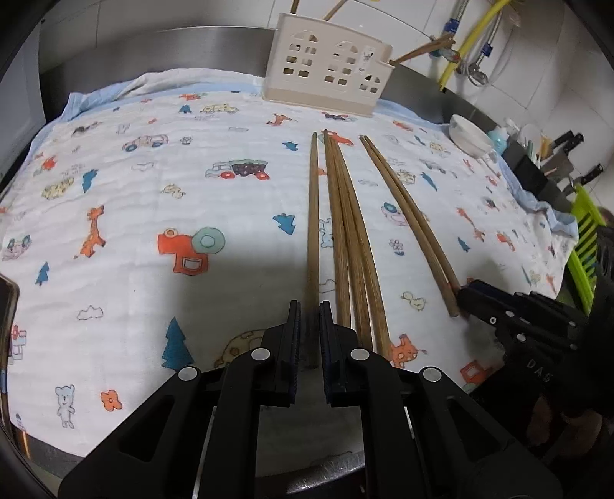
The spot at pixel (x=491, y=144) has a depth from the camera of 41.8 centimeters.
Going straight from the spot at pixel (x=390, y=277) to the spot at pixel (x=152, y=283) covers 15.6 centimeters.
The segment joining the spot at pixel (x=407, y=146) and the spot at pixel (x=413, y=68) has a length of 30.7 centimeters.
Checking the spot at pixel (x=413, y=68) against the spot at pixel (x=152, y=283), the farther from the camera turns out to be the spot at pixel (x=413, y=68).
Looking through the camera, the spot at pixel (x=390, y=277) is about 16.1 centimeters away.
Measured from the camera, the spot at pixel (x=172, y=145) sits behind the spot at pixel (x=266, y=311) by 6.3 centimeters.
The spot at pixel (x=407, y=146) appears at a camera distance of 31.9 centimeters.
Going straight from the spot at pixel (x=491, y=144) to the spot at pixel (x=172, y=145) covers 65.5 centimeters.
